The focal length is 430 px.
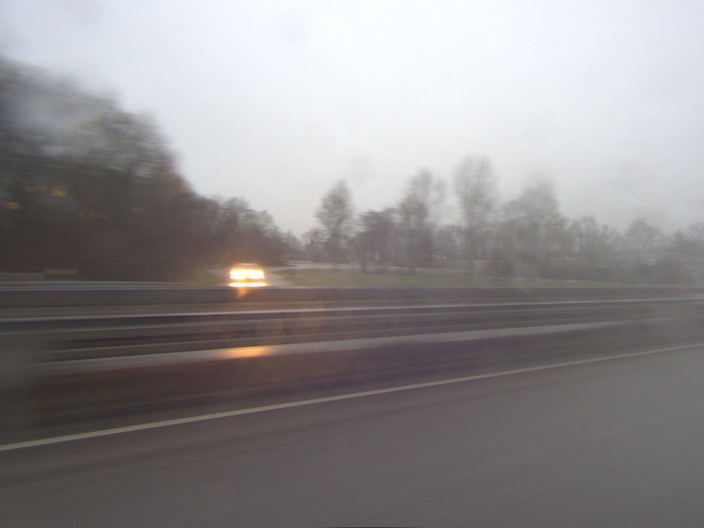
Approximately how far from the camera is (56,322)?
5.34m

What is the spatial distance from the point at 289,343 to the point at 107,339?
212 centimetres

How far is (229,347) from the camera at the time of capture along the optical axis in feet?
18.0

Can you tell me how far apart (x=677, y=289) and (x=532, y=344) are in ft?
21.3

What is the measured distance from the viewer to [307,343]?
6.05 metres

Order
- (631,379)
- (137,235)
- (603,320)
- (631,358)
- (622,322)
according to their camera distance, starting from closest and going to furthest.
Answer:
(631,379) < (631,358) < (603,320) < (622,322) < (137,235)

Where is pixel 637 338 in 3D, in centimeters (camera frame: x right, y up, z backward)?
(631, -159, -925)

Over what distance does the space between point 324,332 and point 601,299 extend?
24.5 feet

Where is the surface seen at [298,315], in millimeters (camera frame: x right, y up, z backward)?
(-797, -750, -6635)

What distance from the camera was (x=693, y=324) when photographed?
10.8 metres

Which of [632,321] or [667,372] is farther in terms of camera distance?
[632,321]

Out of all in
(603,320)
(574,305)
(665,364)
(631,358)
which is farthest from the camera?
(603,320)

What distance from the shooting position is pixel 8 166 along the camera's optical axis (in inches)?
884

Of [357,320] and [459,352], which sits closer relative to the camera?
[357,320]

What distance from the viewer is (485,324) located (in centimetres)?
763

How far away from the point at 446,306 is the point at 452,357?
1.56 metres

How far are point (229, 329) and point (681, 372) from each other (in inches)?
257

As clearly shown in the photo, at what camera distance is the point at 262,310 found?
6.28 meters

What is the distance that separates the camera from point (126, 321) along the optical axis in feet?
18.3

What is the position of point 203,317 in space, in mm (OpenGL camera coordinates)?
(-2047, -707, -6084)

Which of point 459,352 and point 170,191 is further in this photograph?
point 170,191

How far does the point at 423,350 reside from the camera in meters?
7.26

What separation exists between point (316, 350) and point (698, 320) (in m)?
10.5
